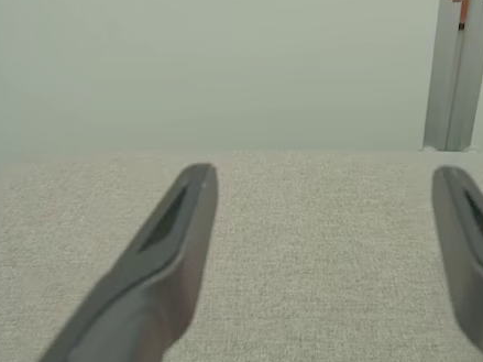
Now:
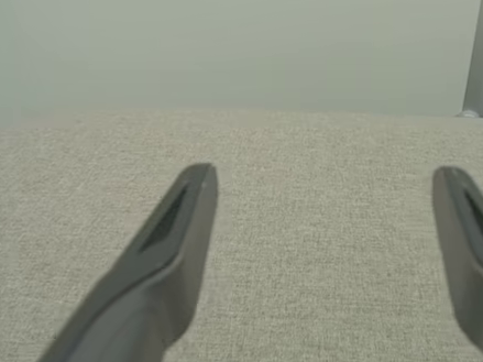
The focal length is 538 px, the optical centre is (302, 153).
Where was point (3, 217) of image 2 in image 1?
[14, 247]
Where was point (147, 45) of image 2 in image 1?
[128, 93]
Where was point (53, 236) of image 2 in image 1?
[62, 260]
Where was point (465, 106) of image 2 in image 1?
[425, 143]
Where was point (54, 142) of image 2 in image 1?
[53, 181]
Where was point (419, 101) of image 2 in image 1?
[383, 139]
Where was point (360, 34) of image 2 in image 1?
[326, 79]
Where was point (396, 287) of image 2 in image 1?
[363, 290]
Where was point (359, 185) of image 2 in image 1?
[329, 209]
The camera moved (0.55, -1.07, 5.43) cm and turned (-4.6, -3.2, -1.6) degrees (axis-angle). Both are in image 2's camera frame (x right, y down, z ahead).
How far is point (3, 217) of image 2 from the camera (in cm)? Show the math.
Match in image 1: (14, 247)
Lens distortion: small
Without the rotation = (14, 247) rotated by (4.6, 3.2, 1.6) degrees = (52, 194)
Disparity in x = 52 - 3 = 49 px
Pixels from centre = 52 - 302 = -250 px
Depth = (focal length * move right - pixels from centre * move ahead) / disparity = (538 * 0.55 - (-250) * 5.43) / 49 = (295.9 - (-1357.5)) / 49 = 1653.4 / 49 = 33.7 cm
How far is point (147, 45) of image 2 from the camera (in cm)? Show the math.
Match in image 1: (128, 93)
Lens distortion: small
Without the rotation = (128, 93) rotated by (4.6, 3.2, 1.6) degrees = (161, 46)
Disparity in x = 161 - 147 = 14 px
Pixels from centre = 161 - 302 = -141 px
Depth = (focal length * move right - pixels from centre * move ahead) / disparity = (538 * 0.55 - (-141) * 5.43) / 14 = (295.9 - (-765.63)) / 14 = 1061.53 / 14 = 75.8 cm
